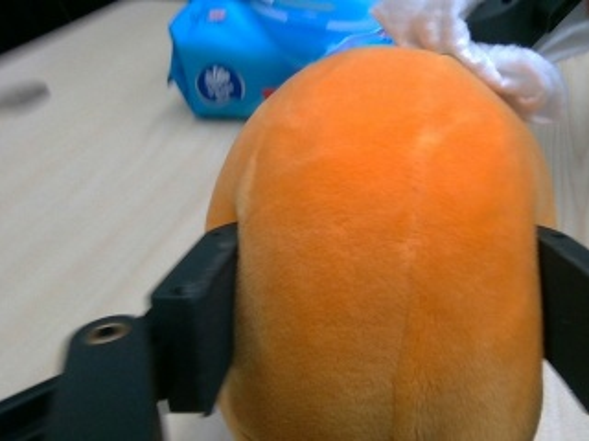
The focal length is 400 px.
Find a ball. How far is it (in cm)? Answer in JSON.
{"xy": [389, 228], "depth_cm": 7.0}
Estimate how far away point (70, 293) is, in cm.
20.2
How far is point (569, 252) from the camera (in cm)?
7.7
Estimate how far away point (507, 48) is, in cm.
10.7
